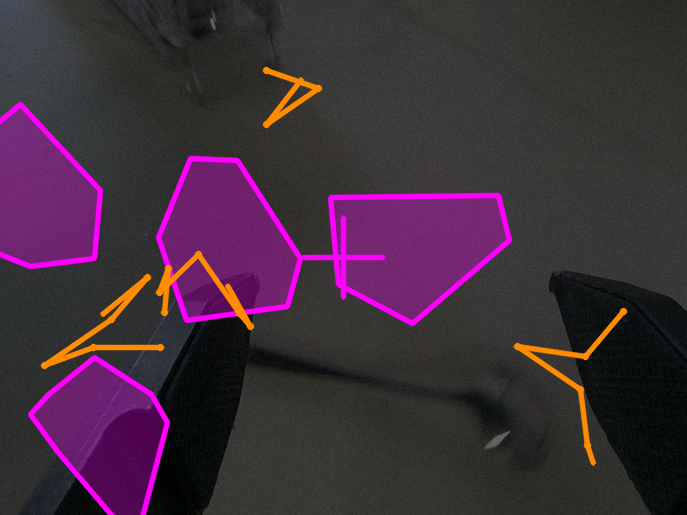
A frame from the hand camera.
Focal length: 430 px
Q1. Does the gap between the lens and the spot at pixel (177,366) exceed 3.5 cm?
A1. Yes.

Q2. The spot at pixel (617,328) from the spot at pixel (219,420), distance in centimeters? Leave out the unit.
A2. 7.5

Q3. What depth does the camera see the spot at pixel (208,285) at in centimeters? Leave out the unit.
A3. 9.2

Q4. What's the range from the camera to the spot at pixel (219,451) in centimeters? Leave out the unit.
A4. 7.4

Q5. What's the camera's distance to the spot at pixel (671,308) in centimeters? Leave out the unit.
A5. 7.3

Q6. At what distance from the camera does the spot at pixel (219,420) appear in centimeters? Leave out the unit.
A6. 7.5

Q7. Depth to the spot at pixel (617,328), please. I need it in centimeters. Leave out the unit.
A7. 7.9

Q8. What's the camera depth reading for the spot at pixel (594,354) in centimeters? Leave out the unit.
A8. 8.7

